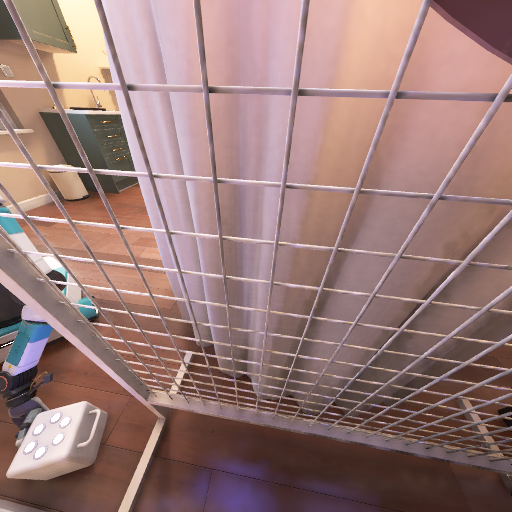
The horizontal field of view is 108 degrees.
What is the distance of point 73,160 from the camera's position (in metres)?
2.343

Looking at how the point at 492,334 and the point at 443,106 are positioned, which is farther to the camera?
the point at 492,334

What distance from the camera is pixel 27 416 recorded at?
23.04 inches

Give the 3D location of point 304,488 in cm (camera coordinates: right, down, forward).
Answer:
(15.5, 74.1, 58.2)

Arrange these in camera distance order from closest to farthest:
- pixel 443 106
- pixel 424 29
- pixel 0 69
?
pixel 424 29 → pixel 443 106 → pixel 0 69

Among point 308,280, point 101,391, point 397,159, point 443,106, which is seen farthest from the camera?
point 101,391

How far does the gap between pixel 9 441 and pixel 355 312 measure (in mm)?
1225

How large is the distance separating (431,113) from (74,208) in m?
3.041

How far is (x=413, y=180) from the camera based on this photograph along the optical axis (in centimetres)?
21.4

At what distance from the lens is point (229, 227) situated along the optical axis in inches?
14.57

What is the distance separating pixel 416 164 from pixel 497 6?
0.484 ft

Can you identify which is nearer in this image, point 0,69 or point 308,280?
point 308,280

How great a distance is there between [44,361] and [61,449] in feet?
1.792

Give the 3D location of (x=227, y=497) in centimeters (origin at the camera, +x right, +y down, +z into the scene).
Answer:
(-8.8, 74.5, 56.4)

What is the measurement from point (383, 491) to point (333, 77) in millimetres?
1059

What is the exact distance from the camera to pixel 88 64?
98.63 inches

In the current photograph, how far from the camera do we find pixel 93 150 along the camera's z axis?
223.1cm

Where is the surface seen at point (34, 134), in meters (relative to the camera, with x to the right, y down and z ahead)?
(-2.481, -1.361, 2.047)

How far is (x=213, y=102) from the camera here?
0.246 metres

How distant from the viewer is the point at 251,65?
0.210m

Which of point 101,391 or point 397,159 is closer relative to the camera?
point 397,159

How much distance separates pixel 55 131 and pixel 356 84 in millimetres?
3424

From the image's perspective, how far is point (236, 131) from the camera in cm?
26.7
